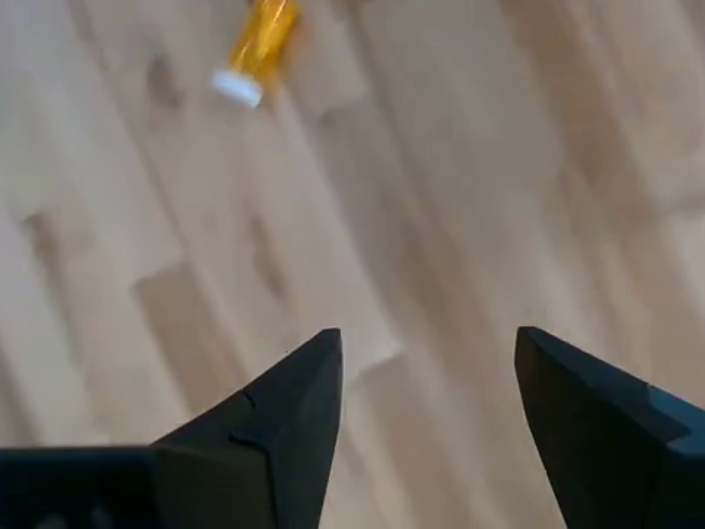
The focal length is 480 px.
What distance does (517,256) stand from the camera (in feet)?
0.857

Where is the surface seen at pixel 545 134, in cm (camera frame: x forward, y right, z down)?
(25.8, 10.8, -7.3)

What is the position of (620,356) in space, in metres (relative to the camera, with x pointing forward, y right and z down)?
(0.254, 0.150, 0.052)

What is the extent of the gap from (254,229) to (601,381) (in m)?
0.230

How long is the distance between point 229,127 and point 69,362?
0.554 feet

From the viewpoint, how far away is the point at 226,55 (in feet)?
0.925

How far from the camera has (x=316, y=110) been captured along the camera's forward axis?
0.275 meters

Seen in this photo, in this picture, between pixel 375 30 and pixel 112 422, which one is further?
pixel 112 422

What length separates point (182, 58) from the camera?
0.286m

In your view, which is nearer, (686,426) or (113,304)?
(686,426)

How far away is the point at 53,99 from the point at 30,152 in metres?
0.035

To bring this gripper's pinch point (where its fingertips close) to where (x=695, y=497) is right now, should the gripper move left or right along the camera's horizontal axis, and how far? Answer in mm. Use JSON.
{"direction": "right", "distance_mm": 19}

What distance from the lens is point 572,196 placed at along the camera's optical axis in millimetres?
257

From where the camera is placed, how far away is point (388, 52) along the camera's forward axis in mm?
270

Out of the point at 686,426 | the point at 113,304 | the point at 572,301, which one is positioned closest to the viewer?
the point at 686,426

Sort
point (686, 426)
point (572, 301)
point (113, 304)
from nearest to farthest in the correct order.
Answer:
point (686, 426)
point (572, 301)
point (113, 304)

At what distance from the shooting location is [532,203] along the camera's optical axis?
260mm

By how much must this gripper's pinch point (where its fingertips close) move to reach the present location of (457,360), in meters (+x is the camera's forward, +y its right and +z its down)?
(0.158, 0.040, 0.036)

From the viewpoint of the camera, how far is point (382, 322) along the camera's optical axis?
271mm

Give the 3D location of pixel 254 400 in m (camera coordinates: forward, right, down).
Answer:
(0.072, -0.014, 0.020)

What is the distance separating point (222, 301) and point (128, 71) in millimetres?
147

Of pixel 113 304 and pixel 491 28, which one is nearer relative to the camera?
pixel 491 28

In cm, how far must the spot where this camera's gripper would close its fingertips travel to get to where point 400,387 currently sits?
17.0

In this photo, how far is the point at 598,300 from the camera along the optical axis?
0.256 metres

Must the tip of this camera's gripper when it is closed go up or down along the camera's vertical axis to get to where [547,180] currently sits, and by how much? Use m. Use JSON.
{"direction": "up", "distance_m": 0.066}

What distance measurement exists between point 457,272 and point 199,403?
0.552 feet

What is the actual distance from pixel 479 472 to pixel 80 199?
282 millimetres
